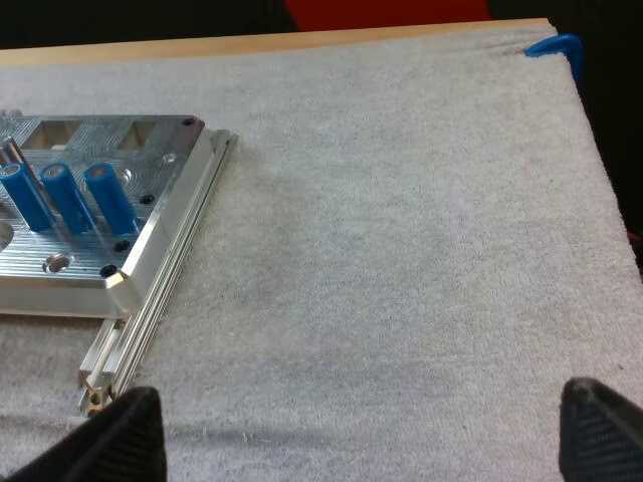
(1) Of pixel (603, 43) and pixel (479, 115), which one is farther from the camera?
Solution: Pixel (603, 43).
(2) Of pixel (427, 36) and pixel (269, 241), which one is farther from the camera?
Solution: Pixel (427, 36).
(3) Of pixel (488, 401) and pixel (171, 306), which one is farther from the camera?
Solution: Pixel (171, 306).
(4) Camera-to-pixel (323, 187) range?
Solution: 502 mm.
